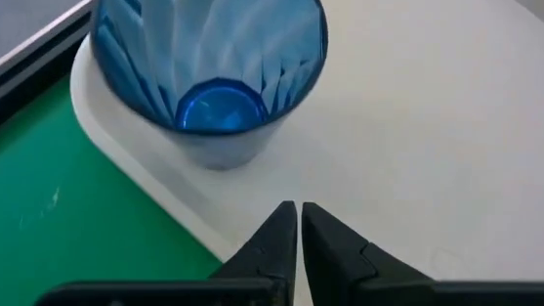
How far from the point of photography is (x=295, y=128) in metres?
0.24

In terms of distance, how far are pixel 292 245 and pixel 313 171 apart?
16.0 centimetres

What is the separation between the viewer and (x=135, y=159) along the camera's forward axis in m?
0.20

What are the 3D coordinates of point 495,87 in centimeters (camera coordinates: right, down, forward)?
(18.8, -5.5, 26.5)

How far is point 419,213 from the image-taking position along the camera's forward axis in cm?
23.0

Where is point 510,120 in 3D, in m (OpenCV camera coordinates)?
(0.196, -0.026, 0.258)

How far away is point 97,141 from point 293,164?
0.429 ft

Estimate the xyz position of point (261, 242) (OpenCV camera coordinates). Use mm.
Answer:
(-2, 20, 72)

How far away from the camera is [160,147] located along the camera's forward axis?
0.22 m

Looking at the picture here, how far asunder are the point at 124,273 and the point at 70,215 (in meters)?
0.05

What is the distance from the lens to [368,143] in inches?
9.45

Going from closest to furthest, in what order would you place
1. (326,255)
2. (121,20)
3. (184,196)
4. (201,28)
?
1. (326,255)
2. (121,20)
3. (201,28)
4. (184,196)

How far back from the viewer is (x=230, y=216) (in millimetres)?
215

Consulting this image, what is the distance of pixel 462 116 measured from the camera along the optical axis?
10.01 inches

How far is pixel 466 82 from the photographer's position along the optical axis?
0.863 ft

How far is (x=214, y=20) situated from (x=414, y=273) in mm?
160

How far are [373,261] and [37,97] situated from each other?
0.26 m

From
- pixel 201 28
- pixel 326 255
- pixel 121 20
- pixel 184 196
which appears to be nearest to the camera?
pixel 326 255

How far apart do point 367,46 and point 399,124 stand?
7.1cm

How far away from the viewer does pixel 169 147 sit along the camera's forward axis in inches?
8.81

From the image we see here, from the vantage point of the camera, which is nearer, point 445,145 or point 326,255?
point 326,255

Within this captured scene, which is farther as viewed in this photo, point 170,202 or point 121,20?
point 170,202

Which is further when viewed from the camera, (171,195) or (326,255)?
(171,195)
